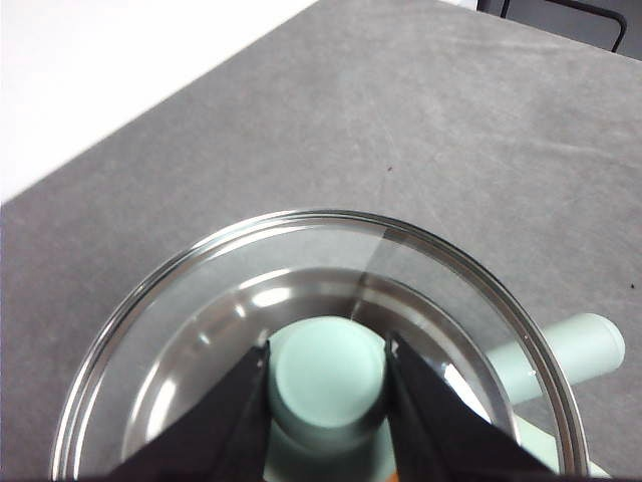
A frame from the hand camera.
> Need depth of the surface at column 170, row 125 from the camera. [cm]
Approx. 52.2 centimeters.
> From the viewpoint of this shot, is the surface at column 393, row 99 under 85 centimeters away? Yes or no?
Yes.
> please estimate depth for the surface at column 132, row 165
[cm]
Approx. 48.1 centimeters.
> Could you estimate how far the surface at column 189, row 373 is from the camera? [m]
Approx. 0.173 meters.
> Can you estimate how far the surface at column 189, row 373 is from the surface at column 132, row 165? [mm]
Approx. 368 millimeters.
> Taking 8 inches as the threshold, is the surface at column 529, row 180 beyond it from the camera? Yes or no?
Yes.
